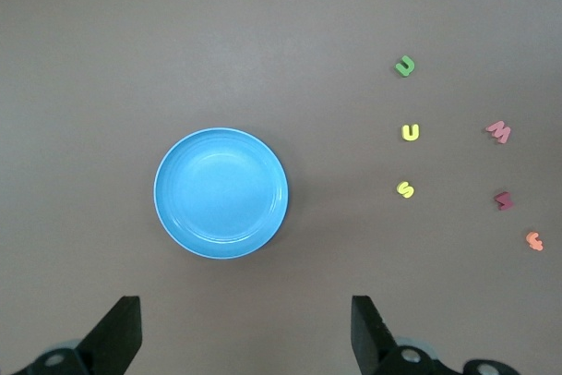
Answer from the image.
### The blue plate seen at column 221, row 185 on the left side of the tool?
[a] No [b] Yes
b

### How far away from the viewer does the blue plate sit?
[a] 215 mm [b] 342 mm [c] 135 mm [d] 543 mm
d

### Give the vertical distance between the gripper's pointing direction and the blue plate in the hand-mounted camera view.
Up by 4 mm.

